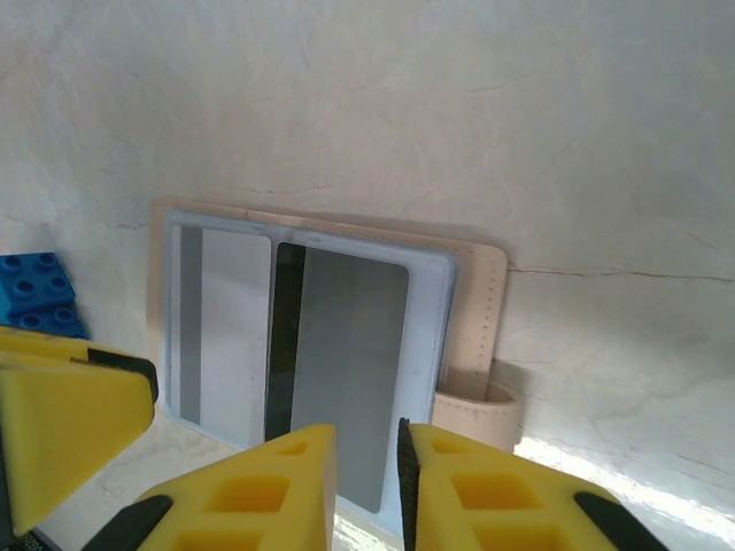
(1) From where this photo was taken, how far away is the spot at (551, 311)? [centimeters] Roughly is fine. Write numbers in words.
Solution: thirteen centimetres
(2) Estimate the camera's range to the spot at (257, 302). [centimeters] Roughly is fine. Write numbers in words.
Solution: seventeen centimetres
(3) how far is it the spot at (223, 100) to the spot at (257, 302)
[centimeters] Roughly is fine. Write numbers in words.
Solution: eight centimetres
